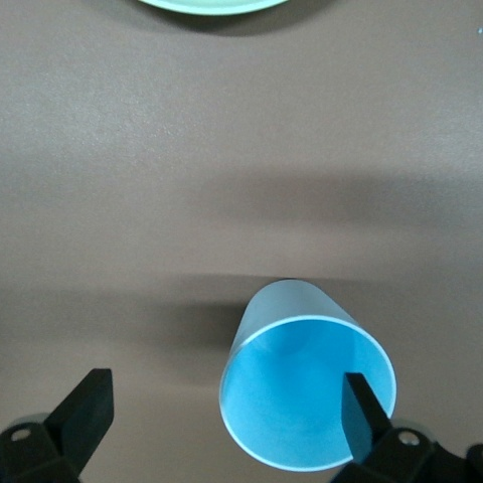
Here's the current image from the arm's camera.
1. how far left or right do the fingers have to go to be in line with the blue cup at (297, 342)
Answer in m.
right: 0.039 m
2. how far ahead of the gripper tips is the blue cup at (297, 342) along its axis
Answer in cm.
approximately 8.6 cm
